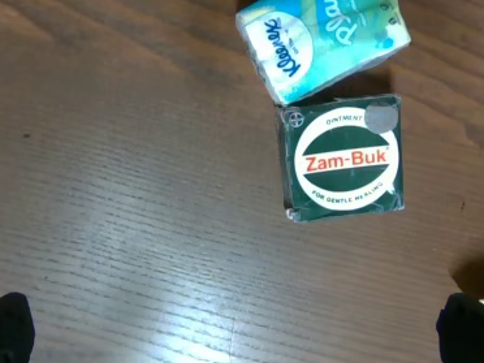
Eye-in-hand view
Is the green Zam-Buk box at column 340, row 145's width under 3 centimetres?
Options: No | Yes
No
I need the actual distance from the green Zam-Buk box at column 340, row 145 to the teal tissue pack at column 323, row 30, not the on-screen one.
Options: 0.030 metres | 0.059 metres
0.059 metres
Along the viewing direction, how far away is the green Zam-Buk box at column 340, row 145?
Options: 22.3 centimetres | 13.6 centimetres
22.3 centimetres
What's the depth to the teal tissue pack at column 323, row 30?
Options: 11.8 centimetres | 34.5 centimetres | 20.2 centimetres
20.2 centimetres
